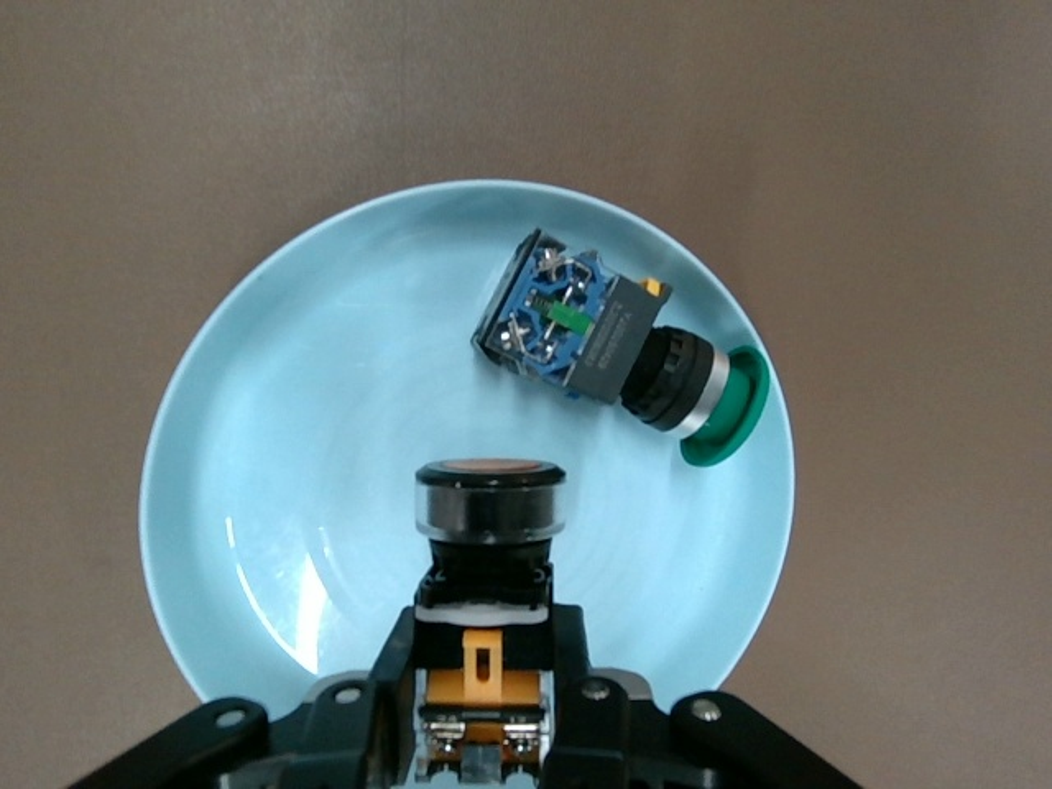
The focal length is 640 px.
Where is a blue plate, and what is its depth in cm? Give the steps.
Position in the image: (272, 493)
Edges: (146, 452), (789, 439)
Span in pixels = sqrt((789 - 146)^2 + (452 - 439)^2) = 643 px
Real span: about 17.8 cm
Distance = focal length * real span / span in pixels = 640 * 17.8 / 643 = 17.7 cm
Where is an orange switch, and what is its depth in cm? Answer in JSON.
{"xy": [489, 523], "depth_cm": 13.4}
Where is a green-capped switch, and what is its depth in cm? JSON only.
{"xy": [609, 339], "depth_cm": 16.9}
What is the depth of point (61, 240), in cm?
16.4
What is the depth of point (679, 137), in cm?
19.6
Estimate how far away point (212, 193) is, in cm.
17.0
